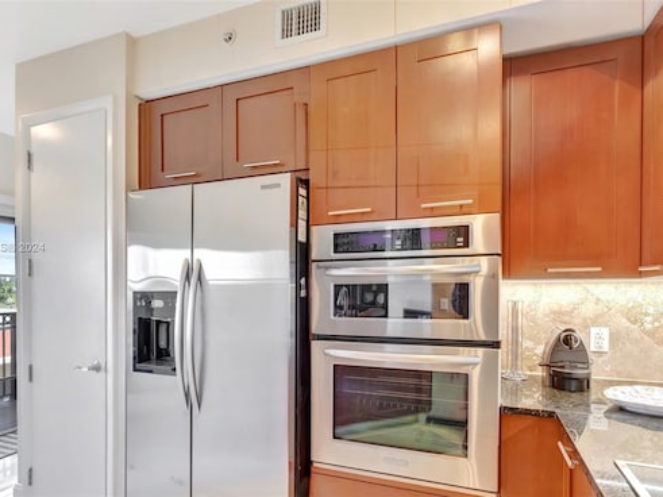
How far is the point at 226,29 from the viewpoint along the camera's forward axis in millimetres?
2014

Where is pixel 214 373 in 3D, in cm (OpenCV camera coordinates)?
(-52, 55, 187)

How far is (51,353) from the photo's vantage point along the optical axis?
227cm

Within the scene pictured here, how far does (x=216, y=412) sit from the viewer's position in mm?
1863

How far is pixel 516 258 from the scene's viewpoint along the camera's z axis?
188 centimetres

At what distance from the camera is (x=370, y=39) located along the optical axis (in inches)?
69.8

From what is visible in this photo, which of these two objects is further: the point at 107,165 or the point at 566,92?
the point at 107,165

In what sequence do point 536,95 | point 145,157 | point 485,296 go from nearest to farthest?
point 485,296, point 536,95, point 145,157

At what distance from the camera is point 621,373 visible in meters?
2.01

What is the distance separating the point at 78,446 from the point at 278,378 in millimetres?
1285

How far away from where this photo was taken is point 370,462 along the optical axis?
171 centimetres

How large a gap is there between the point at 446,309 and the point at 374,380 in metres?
0.40

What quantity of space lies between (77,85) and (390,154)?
177 centimetres

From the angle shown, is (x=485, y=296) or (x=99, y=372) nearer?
(x=485, y=296)

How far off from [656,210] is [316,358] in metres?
1.38

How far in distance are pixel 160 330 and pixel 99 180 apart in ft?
2.82

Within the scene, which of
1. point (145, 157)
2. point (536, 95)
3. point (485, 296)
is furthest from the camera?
point (145, 157)

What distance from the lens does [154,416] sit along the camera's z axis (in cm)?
200

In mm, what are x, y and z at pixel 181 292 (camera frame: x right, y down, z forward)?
(-676, 197, 1909)

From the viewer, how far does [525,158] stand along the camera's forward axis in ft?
6.15

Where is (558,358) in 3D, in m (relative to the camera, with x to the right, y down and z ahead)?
(0.93, 0.45, 1.86)

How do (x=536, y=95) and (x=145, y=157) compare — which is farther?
(x=145, y=157)

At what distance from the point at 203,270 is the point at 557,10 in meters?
1.70
